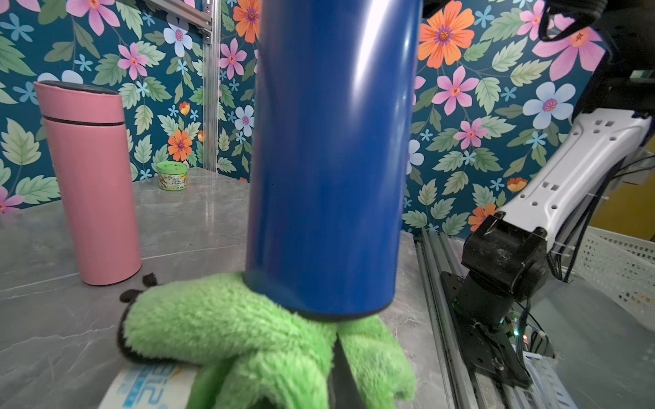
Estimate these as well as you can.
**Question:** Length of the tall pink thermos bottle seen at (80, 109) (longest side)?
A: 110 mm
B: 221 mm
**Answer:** B

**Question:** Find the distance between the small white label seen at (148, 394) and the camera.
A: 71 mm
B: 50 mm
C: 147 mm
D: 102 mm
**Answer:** A

